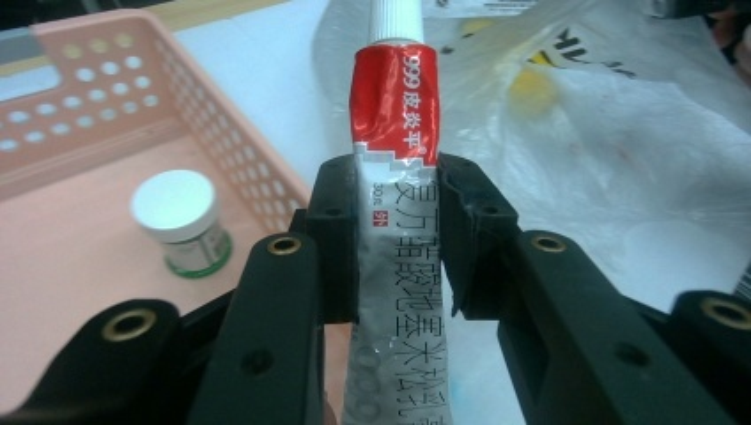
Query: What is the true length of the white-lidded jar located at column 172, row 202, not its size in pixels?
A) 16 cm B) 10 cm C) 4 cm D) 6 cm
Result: D
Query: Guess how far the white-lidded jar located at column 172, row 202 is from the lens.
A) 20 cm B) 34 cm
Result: A
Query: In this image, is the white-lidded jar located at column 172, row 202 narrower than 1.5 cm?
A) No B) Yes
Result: A
